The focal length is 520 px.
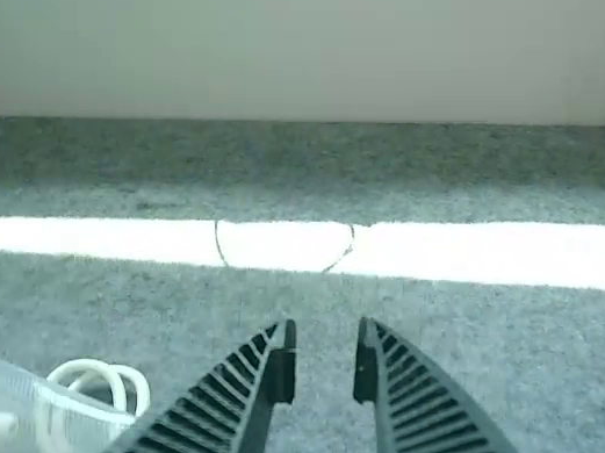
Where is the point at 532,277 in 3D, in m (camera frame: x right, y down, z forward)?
(0.143, 0.031, 0.318)

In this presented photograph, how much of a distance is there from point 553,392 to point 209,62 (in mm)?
365

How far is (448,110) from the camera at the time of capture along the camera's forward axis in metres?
0.476

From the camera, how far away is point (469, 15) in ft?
1.369

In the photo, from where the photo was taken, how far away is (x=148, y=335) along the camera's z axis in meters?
0.297

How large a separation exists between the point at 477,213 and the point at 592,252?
0.258 ft

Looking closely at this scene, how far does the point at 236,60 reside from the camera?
1.495 ft

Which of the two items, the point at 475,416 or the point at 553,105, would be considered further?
the point at 553,105

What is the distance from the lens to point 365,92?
0.469m

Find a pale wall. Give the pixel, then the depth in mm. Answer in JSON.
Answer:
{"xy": [321, 24], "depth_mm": 430}

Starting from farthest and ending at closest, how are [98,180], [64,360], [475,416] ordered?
[98,180] → [64,360] → [475,416]

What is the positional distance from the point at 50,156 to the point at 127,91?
0.290 ft

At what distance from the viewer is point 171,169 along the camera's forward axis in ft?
1.401

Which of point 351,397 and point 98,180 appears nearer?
point 351,397

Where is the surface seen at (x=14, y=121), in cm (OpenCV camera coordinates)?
(-25.8, -9.4, 48.9)

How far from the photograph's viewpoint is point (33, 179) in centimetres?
41.9

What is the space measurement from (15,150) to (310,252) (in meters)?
0.277

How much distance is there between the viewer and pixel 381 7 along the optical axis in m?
0.418
